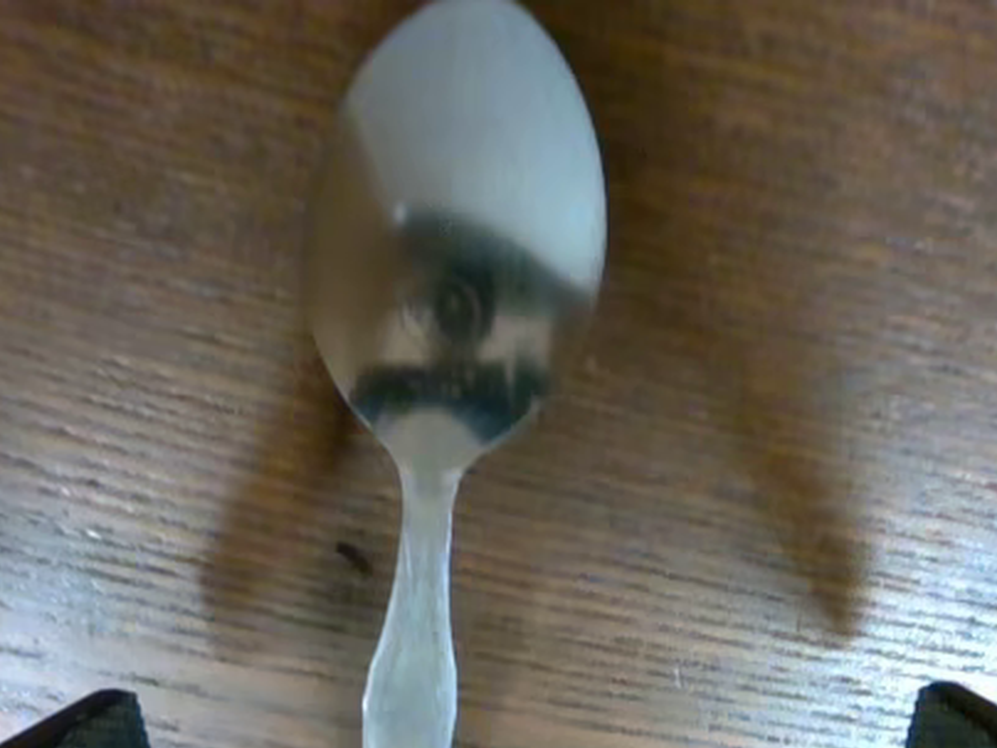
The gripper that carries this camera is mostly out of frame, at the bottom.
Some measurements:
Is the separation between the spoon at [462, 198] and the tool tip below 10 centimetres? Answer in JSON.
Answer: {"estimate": true}
